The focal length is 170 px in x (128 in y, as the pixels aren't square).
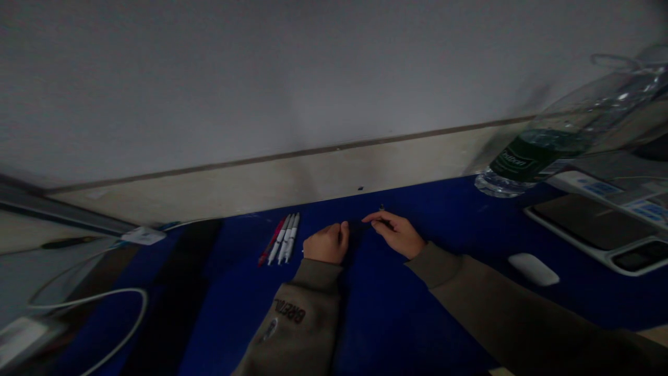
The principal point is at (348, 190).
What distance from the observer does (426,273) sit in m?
0.27

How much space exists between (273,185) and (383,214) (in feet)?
0.82

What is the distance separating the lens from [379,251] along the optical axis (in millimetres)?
353

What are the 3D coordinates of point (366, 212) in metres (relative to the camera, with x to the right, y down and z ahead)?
(0.045, 0.071, 0.419)

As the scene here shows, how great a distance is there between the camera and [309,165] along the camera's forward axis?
34.9 centimetres

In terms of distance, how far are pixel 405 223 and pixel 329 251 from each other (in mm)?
148

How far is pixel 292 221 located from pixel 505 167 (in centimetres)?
49.5

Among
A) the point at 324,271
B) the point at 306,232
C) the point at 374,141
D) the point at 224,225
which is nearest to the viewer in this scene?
the point at 324,271

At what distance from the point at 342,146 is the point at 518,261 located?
1.348ft

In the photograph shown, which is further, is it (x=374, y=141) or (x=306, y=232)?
(x=306, y=232)

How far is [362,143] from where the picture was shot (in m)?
0.33

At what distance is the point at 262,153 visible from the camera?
1.010 feet

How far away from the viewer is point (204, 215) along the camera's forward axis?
1.433 feet

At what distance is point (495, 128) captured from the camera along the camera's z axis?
35.8 cm

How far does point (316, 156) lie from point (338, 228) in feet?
0.62

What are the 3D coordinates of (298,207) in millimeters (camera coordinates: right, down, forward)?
(-134, 62, 456)

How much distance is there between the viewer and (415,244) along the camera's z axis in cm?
29.0

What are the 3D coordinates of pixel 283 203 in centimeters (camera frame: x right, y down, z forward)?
(-17.0, 4.6, 44.8)

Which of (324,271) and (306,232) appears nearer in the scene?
(324,271)

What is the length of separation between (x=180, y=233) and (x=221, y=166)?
29.2 cm

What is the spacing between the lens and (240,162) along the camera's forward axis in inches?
12.36

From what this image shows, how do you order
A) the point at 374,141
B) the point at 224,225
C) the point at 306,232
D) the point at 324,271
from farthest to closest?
the point at 224,225 > the point at 306,232 > the point at 374,141 > the point at 324,271
